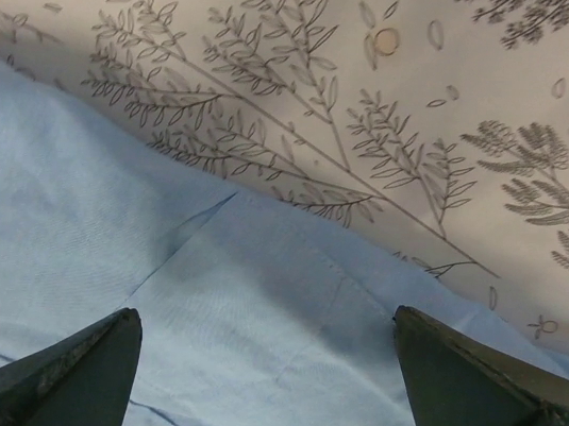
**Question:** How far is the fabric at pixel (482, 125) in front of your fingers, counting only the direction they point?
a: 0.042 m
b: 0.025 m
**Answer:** a

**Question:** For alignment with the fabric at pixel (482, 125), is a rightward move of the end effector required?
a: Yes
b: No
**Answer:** a

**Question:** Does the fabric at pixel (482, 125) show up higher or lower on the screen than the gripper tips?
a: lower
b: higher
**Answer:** b

